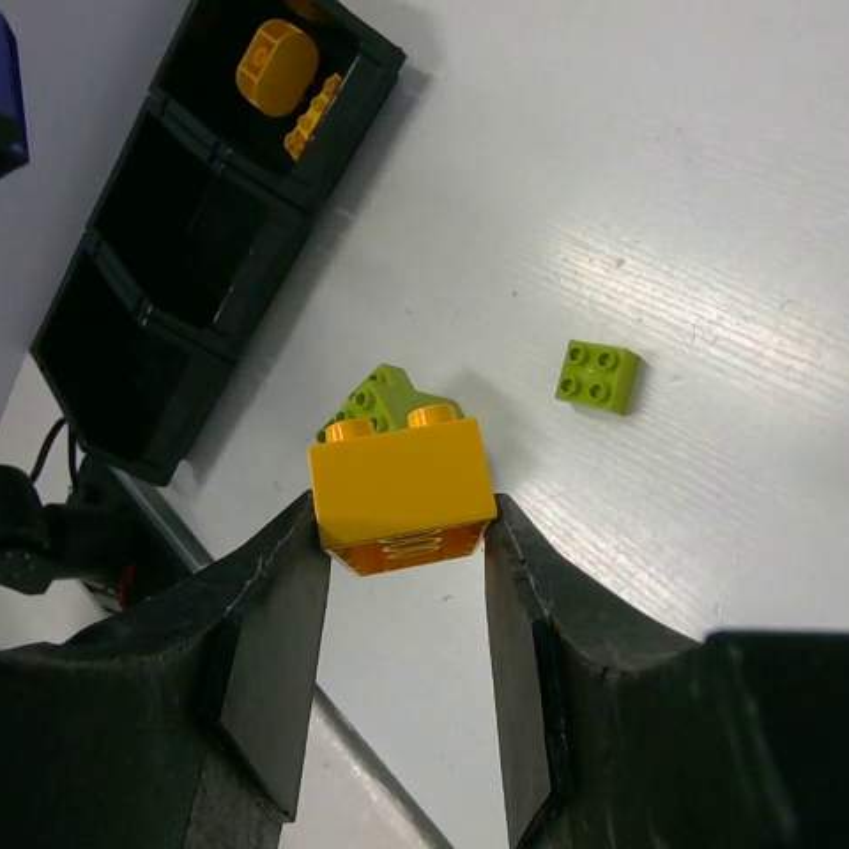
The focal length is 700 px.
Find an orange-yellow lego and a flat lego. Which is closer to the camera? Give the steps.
Orange-yellow lego: at (398, 487), depth ≈ 12.4 cm
Flat lego: at (596, 375), depth ≈ 34.5 cm
Comparison: 12.4 < 34.5
Closer: orange-yellow lego
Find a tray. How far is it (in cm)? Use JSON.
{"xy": [145, 292], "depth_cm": 49.7}
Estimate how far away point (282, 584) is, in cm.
9.9
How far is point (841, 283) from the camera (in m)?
0.299
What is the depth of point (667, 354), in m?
0.342
